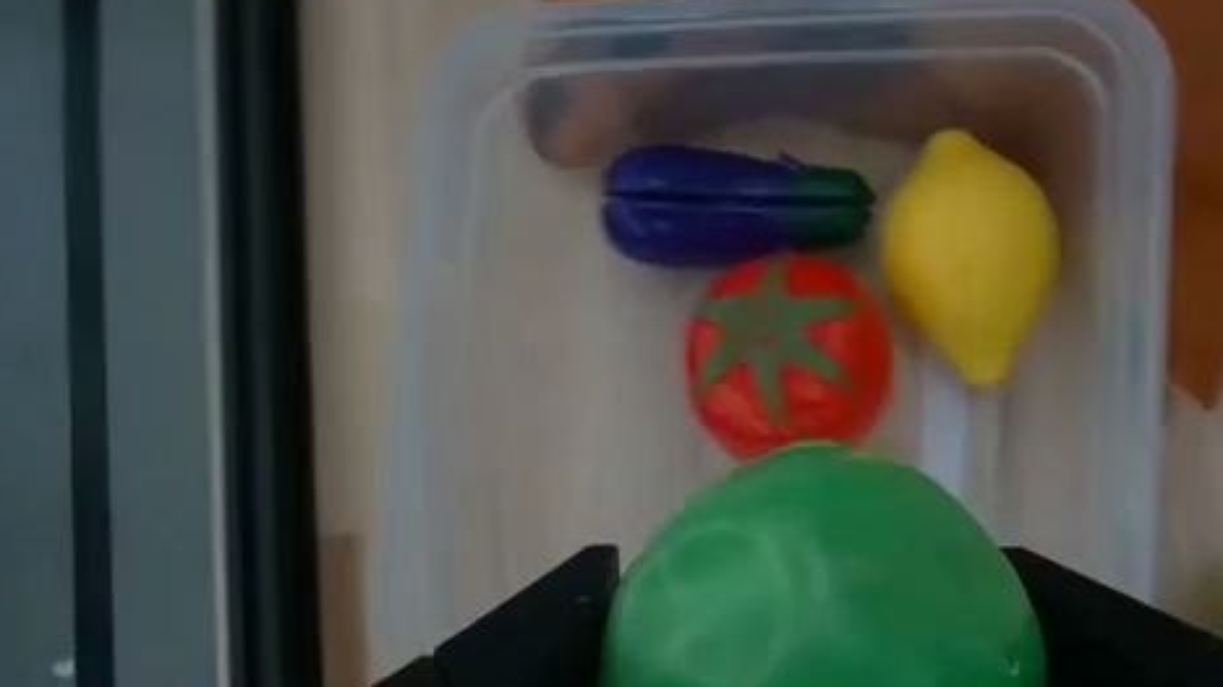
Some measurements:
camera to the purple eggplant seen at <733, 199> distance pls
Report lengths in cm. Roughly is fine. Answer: 22 cm from the camera.
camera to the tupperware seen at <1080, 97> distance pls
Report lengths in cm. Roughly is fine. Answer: 18 cm from the camera.
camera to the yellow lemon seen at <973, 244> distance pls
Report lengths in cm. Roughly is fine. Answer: 20 cm from the camera.
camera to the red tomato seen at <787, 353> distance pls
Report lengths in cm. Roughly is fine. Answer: 20 cm from the camera.
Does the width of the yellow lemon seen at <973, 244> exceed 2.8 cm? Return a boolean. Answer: true
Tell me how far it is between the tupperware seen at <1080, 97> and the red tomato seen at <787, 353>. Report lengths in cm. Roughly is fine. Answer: I'd say 8 cm.
